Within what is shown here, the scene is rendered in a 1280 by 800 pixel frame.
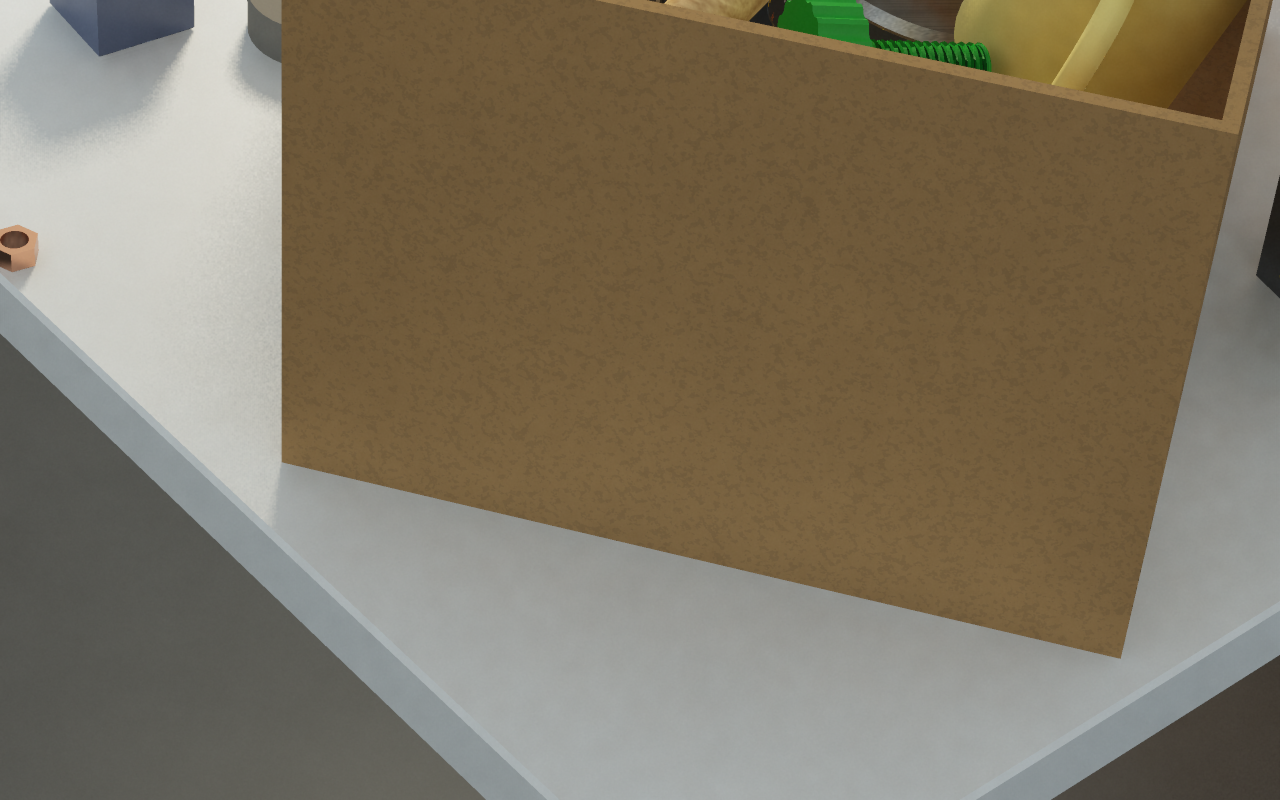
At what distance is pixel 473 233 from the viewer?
112.3 cm

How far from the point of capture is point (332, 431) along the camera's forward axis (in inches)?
47.06

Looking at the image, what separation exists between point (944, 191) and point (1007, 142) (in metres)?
0.028

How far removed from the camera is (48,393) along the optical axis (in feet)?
7.093

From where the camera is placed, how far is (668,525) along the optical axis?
118.1cm

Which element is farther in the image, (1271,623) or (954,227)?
(1271,623)

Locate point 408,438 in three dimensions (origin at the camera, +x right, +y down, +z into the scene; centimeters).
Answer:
(-8.0, 1.3, 118.8)

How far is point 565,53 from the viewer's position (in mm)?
1068

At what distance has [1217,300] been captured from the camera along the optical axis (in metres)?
1.317

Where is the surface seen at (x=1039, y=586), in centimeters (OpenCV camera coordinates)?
(13.4, 6.3, 115.4)

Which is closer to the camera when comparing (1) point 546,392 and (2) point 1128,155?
(2) point 1128,155

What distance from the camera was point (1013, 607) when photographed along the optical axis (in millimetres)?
1163

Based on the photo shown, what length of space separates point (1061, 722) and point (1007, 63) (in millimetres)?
220

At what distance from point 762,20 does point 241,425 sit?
26.3cm

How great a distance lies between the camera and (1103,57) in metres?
1.084

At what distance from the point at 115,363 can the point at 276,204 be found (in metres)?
0.111

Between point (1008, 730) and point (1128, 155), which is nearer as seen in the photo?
point (1128, 155)
